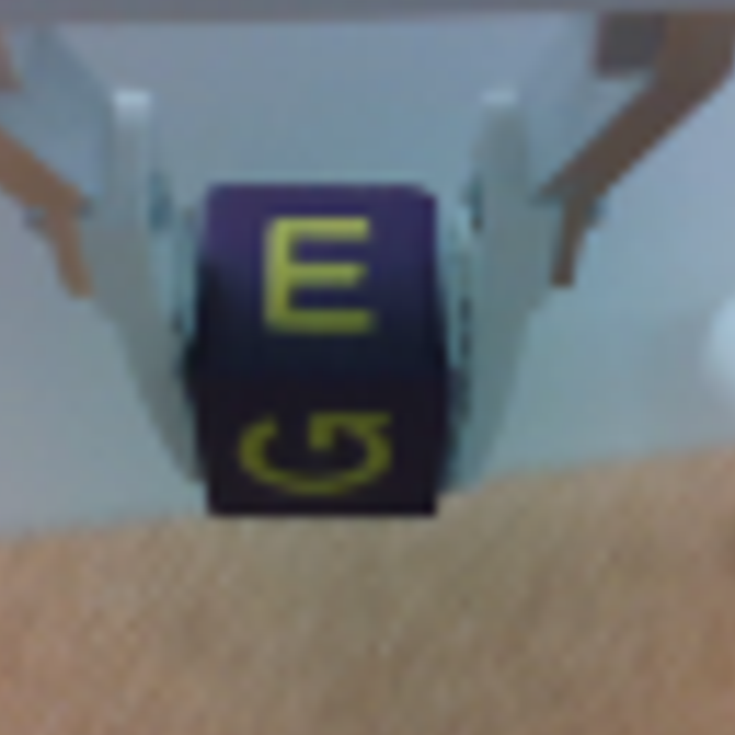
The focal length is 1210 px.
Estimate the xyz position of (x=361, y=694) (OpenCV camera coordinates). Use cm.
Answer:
(-0.2, 9.8, 35.8)

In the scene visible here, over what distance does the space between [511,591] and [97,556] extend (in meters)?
0.134

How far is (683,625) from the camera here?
371mm

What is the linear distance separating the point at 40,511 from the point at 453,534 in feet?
0.465

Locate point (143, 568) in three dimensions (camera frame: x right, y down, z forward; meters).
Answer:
(-0.072, 0.065, 0.387)

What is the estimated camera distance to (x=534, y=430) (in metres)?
0.431

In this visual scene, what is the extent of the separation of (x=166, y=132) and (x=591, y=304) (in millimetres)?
152

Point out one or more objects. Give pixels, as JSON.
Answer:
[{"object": "purple block", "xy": [327, 350]}]

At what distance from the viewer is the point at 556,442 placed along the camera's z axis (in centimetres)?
43.3

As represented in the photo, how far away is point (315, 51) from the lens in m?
0.382

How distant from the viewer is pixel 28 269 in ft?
1.241

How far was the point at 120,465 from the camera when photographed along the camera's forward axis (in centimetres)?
40.7

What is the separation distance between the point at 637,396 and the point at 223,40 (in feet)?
0.607

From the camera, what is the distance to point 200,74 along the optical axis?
0.384 meters

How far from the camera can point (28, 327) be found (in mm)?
386
